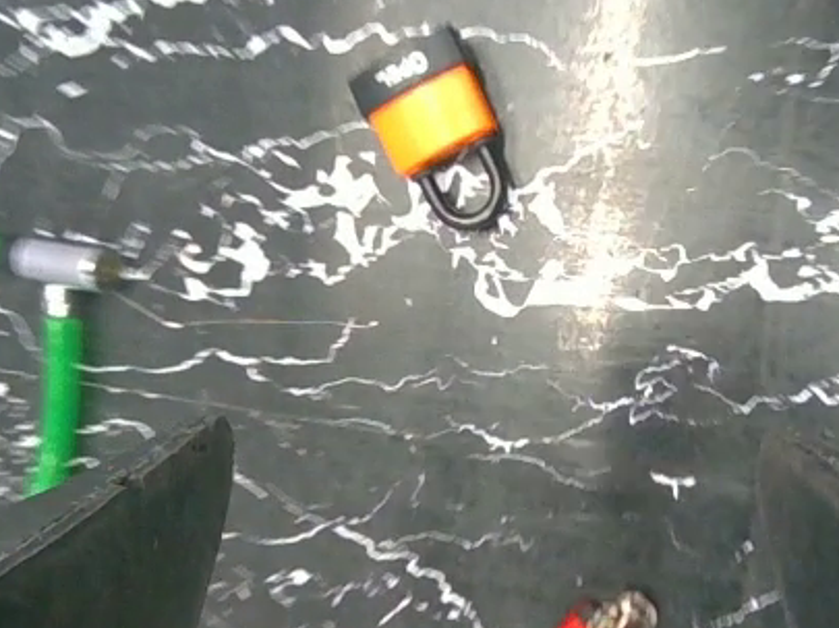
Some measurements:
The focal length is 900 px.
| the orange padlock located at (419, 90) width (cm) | 4 |
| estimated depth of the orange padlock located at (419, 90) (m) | 0.33 |
